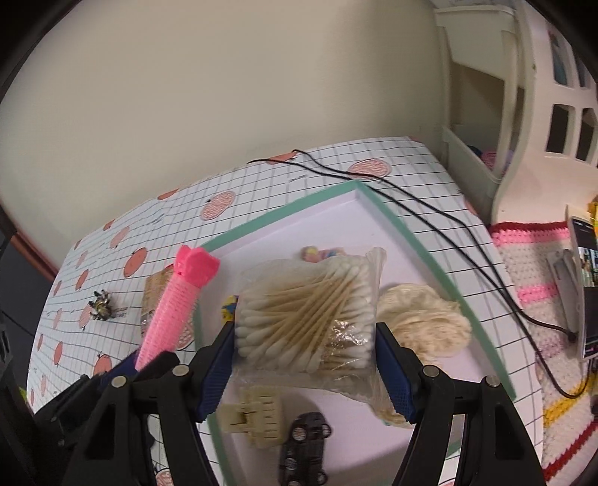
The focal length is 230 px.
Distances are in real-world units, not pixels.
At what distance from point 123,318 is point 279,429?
0.984ft

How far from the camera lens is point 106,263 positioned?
0.390 metres

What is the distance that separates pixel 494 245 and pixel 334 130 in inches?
14.47

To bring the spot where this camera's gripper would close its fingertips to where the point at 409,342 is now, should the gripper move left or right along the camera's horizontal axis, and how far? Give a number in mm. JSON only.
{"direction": "right", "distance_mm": 66}

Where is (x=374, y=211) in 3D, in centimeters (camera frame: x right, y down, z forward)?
(8.4, -6.1, 25.7)

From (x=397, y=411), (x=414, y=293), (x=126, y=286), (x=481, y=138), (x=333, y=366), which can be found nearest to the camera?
(x=397, y=411)

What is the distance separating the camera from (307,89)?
0.344 m

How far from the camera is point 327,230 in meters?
0.268

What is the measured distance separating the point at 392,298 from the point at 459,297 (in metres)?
0.059

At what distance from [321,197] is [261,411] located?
0.778 feet

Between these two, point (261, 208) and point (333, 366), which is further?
point (261, 208)

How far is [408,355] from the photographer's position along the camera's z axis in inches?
3.23

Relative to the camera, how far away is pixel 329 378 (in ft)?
0.313

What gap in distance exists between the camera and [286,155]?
1.357ft

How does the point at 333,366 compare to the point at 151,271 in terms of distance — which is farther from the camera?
the point at 151,271

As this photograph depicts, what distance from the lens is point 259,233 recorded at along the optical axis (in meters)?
0.281

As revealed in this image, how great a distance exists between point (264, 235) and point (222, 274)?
0.071m

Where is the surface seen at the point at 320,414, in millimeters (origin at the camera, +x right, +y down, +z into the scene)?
(13, 113, 146)

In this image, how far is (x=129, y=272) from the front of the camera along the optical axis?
1.105 ft

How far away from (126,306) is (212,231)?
19.3 centimetres

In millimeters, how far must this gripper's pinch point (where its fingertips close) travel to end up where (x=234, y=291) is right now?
141

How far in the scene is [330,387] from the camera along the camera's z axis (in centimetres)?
9.7

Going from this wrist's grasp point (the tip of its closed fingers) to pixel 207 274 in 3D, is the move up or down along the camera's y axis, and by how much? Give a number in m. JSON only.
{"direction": "up", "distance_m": 0.029}

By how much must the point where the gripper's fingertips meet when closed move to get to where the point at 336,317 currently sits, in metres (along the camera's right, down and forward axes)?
(0.015, -0.011, -0.024)

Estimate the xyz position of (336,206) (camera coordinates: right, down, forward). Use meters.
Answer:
(0.042, -0.073, 0.285)

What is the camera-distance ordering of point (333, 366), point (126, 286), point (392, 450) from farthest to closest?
point (126, 286) → point (392, 450) → point (333, 366)
